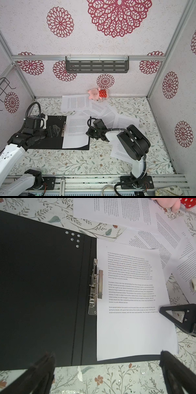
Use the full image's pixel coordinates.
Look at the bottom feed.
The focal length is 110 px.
the clip located at (95,286) forward offset from the gripper tips along the gripper's axis:
19 centimetres.
end effector lateral offset to the clip located at (95,286):
Left 3 centimetres.
